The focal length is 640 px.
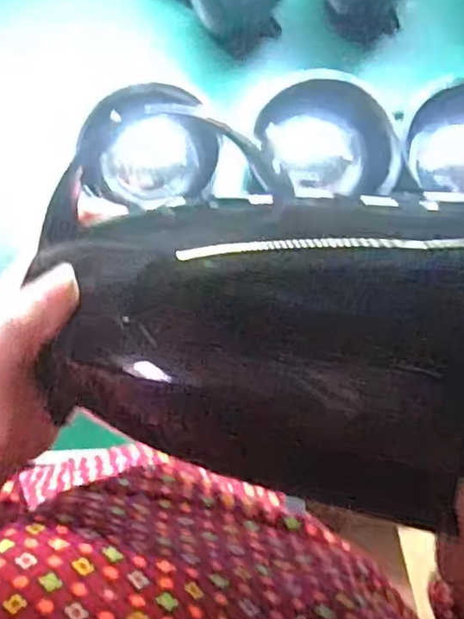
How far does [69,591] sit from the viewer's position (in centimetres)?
24.7

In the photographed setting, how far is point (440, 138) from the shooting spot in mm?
577

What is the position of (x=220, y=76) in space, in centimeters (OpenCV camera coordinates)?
(-1.7, -28.5, 77.2)

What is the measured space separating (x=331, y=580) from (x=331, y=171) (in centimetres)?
35.6

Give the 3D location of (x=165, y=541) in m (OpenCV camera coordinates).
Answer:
(-0.032, 0.105, 0.296)

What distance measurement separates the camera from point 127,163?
0.545 meters

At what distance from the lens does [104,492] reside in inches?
13.04

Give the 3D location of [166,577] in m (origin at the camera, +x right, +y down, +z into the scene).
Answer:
(-0.029, 0.109, 0.269)

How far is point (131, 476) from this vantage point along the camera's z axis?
0.358m

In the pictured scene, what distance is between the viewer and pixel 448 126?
0.575 metres

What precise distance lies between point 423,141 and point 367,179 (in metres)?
0.059

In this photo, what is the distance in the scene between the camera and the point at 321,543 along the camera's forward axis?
0.350 m

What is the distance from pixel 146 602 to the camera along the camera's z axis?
252mm

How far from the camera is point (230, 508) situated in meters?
0.356
